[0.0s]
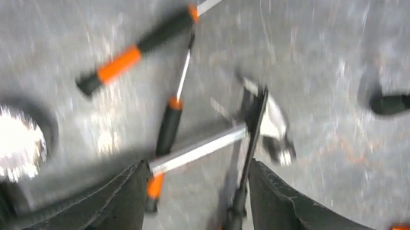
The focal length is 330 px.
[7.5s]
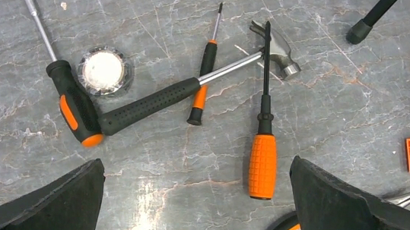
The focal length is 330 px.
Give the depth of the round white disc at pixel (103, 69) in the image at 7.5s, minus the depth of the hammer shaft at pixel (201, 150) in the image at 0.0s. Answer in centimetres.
10.0

